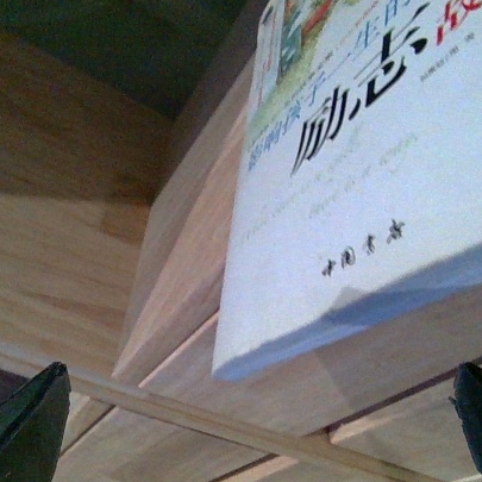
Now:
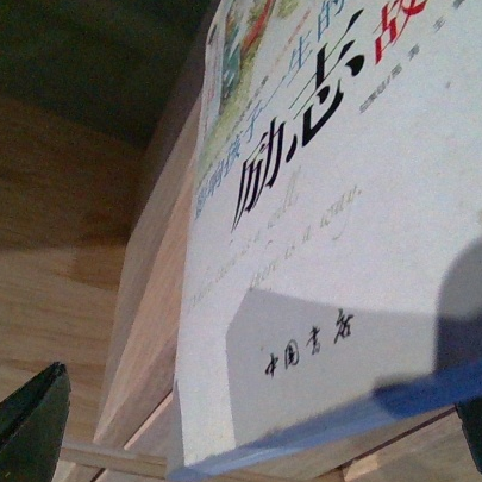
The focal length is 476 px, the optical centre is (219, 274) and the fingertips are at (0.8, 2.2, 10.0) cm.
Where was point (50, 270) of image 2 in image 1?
[81, 220]
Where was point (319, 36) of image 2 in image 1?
[386, 22]
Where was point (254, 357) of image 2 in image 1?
[311, 265]
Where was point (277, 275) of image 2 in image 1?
[337, 203]
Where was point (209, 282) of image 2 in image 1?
[265, 217]
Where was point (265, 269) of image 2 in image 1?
[325, 200]
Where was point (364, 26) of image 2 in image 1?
[429, 16]
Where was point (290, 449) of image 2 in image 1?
[346, 331]
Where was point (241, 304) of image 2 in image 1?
[299, 228]
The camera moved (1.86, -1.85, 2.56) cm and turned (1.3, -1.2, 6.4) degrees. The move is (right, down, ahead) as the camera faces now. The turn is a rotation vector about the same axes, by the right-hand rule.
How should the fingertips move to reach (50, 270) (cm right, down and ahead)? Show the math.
Same point in image 1: (81, 220)
Lens distortion: small
Corrected for the turn = (81, 220) rotated by (-1.3, 1.2, -6.4) degrees = (87, 246)
Parallax in x = 87 - 50 = 37 px
Pixels from centre = 87 - 219 = -132 px
Depth = (focal length * move right - pixels from centre * move ahead) / parallax = (476 * 1.86 - (-132) * 2.56) / 37 = (885.36 - (-337.92)) / 37 = 1223.28 / 37 = 33.1 cm
Right of the camera = (x - centre x) * depth / focal length = (50 - 219) * 33.1 / 476 = -11.8 cm
Down from the camera = (y - centre y) * depth / focal length = (270 - 274) * 33.1 / 476 = -0.3 cm
Offset = (right, down, depth) - fingertips = (-11.8, -0.3, 33.1) - (0.8, 2.2, 10.0) = (-12.6, -2.5, 23.1) cm
Between the fingers? no
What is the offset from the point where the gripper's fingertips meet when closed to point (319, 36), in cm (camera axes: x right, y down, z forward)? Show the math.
Same point in image 1: (386, 22)
Lens distortion: small
Corrected for the turn = (386, 22) rotated by (-1.3, 1.2, -6.4) degrees = (367, 17)
Parallax in x = 367 - 319 = 48 px
Pixels from centre = 367 - 219 = 148 px
Depth = (focal length * move right - pixels from centre * move ahead) / parallax = (476 * 1.86 - 148 * 2.56) / 48 = (885.36 - 378.88) / 48 = 506.48 / 48 = 10.6 cm
Right of the camera = (x - centre x) * depth / focal length = (319 - 219) * 10.6 / 476 = 2.2 cm
Down from the camera = (y - centre y) * depth / focal length = (36 - 274) * 10.6 / 476 = -5.3 cm
Offset = (right, down, depth) - fingertips = (2.2, -5.3, 10.6) - (0.8, 2.2, 10.0) = (1.4, -7.5, 0.6) cm
Between the fingers? no
